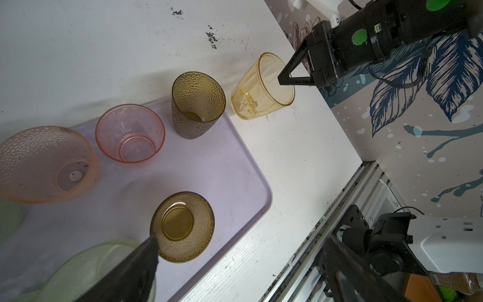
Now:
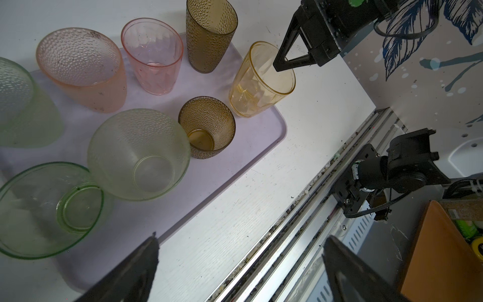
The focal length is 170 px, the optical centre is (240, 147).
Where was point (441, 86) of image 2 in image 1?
[423, 152]
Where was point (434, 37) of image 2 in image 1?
[417, 108]
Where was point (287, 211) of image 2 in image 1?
[268, 289]
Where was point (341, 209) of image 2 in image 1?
[324, 283]
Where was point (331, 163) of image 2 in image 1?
[316, 227]
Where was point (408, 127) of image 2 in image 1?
[393, 182]
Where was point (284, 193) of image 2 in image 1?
[265, 271]
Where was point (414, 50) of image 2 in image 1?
[399, 115]
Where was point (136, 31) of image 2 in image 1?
[115, 115]
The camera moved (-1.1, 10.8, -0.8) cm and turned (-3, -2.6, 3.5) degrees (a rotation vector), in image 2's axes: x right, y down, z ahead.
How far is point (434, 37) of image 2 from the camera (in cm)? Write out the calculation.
Match in image 1: (417, 108)
Lens distortion: small, but non-square pixels can throw off triangulation
Depth by eye ≈ 41.9 cm
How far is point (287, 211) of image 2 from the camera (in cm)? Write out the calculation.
Match in image 1: (268, 289)
Lens distortion: small, but non-square pixels can throw off triangulation
Depth by eye ≈ 32.3 cm
